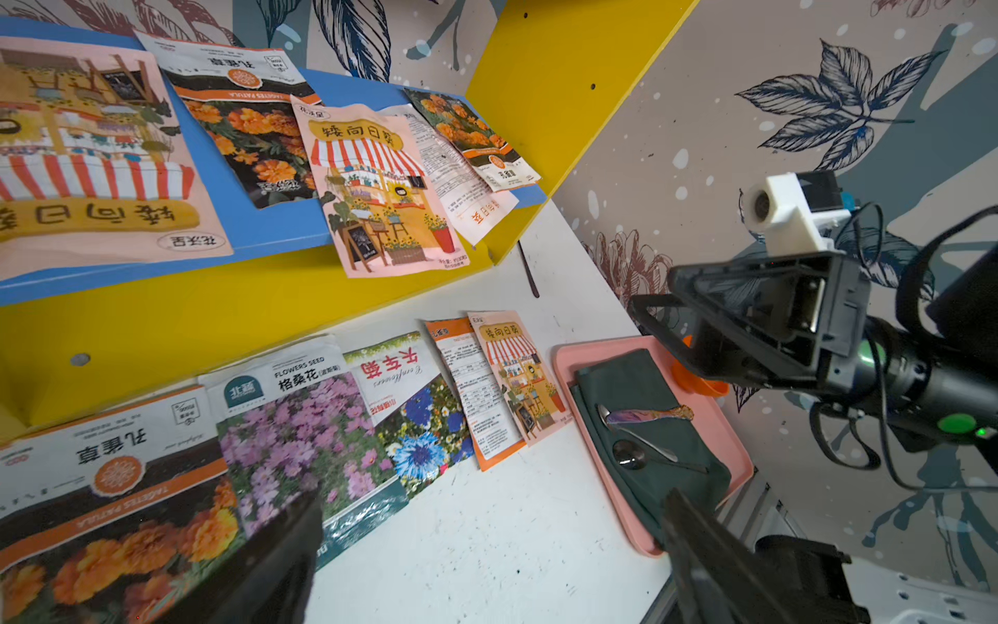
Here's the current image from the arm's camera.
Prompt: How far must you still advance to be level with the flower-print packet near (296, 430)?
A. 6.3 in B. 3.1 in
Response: A

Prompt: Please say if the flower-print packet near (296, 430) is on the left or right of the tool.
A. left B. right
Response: A

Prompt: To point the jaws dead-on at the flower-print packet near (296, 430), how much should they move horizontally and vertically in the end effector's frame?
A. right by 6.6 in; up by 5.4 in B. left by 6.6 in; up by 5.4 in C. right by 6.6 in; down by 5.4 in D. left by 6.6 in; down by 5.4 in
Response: D

